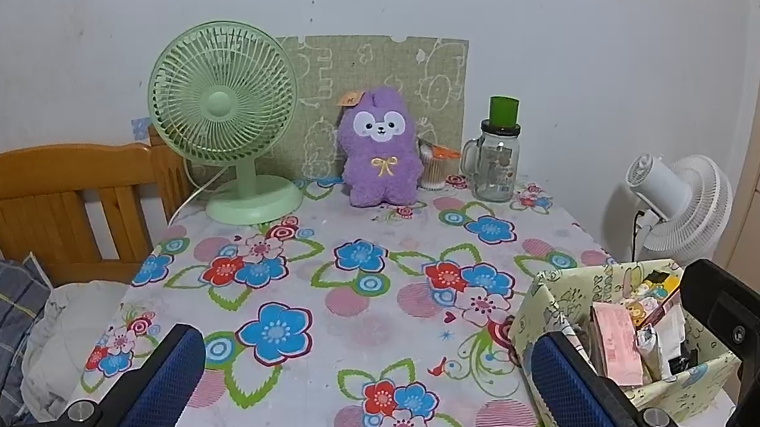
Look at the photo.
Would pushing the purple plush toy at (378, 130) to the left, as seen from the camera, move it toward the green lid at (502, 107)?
no
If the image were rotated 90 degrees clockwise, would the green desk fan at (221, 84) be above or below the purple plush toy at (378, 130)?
above
